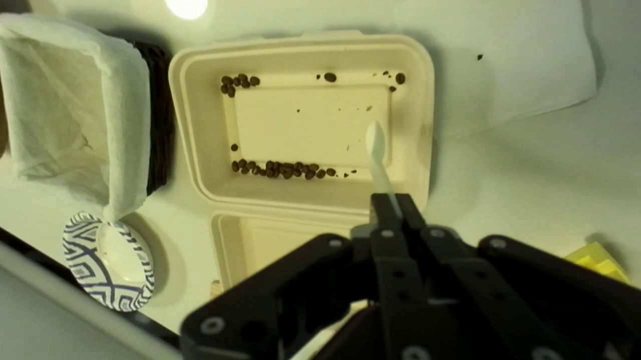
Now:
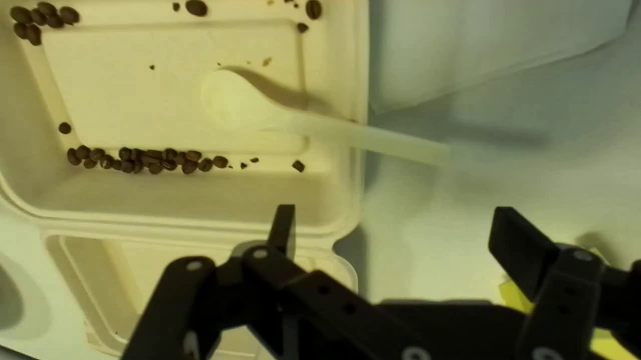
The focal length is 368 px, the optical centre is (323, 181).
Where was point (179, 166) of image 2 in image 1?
[303, 174]
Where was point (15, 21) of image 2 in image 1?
[222, 83]
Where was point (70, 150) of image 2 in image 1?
[234, 162]
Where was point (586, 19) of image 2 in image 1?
[572, 85]
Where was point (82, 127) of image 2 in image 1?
[245, 147]
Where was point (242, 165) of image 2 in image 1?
[345, 174]
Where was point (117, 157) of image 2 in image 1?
[264, 167]
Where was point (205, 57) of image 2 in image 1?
[331, 105]
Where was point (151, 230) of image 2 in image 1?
[286, 211]
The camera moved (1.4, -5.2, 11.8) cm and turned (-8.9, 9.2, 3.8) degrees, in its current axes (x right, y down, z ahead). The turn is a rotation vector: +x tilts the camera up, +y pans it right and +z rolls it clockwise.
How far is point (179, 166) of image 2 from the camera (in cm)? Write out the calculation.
Match in image 1: (303, 174)
Lens distortion: small
With the camera's turn undone = (303, 174) rotated by (8.9, -9.2, -3.8) degrees = (239, 119)
Shift in x = 239 - 179 = 60 px
Pixels from centre = 239 - 323 = -84 px
Depth = (focal length * move right - pixels from centre * move ahead) / shift = (368 * 1.4 - (-84) * 11.8) / 60 = (515.2 - (-991.2)) / 60 = 1506.4 / 60 = 25.1 cm
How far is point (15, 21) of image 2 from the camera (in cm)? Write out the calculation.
Match in image 1: (222, 83)
Lens distortion: small
With the camera's turn undone = (222, 83) rotated by (8.9, -9.2, -3.8) degrees = (138, 20)
Shift in x = 138 - 15 = 123 px
Pixels from centre = 138 - 323 = -185 px
Depth = (focal length * move right - pixels from centre * move ahead) / shift = (368 * 1.4 - (-185) * 11.8) / 123 = (515.2 - (-2183)) / 123 = 2698.2 / 123 = 21.9 cm
